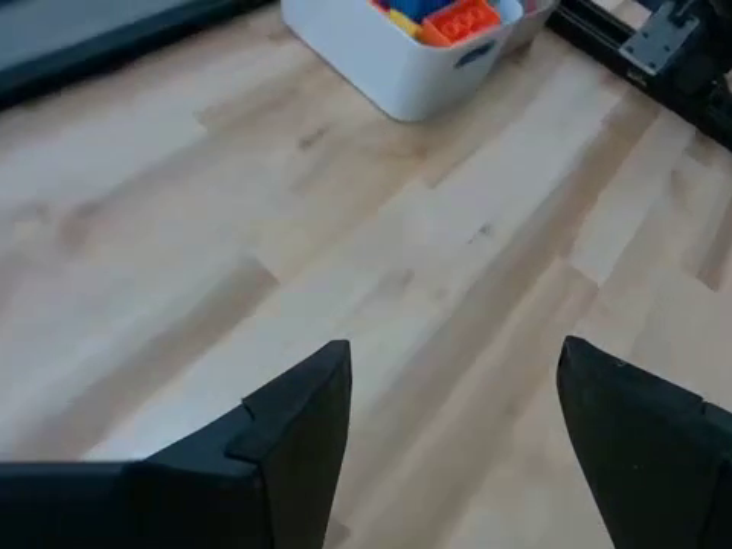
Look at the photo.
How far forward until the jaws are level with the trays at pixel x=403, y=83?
334 mm
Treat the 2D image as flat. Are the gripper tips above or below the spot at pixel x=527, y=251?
below
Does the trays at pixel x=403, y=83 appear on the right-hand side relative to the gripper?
no
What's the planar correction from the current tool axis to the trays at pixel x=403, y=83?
14 mm to the left; 69 mm up
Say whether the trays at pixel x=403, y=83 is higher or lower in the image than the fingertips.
higher
